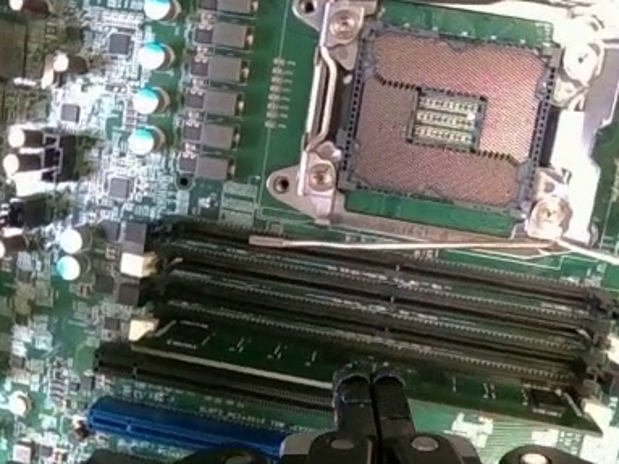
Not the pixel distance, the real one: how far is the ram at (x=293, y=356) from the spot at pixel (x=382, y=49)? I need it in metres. 0.097 m.
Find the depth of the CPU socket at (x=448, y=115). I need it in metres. 0.192 m.
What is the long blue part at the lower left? An expansion card slot
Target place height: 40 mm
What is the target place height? The target place height is 40 mm.
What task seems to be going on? Fitting or removing a memory module
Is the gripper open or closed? Closed, or nearly so
